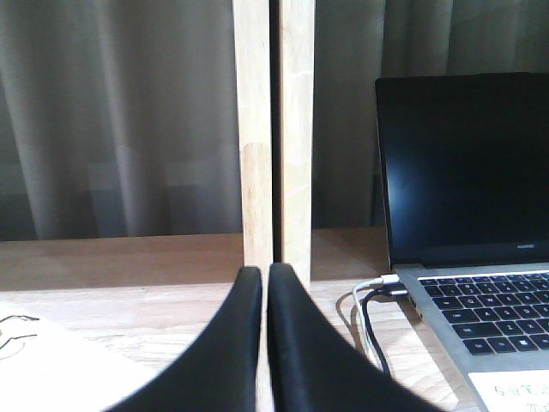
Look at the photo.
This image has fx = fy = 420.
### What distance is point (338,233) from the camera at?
Point (338,233) sits 22.9 inches from the camera.

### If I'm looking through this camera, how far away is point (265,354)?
The distance from the camera to point (265,354) is 4.2 inches.

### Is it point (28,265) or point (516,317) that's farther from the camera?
Of point (28,265) and point (516,317), the one sitting further away is point (28,265).

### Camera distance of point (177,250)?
In this image, the depth of point (177,250) is roughly 21.8 inches.

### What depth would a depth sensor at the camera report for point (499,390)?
The range from the camera to point (499,390) is 12.3 inches.

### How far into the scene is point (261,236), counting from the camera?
From the viewpoint of this photo, point (261,236) is 10.2 inches away.

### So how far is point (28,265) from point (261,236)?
Going straight from point (28,265) to point (261,236) covers 15.7 inches.

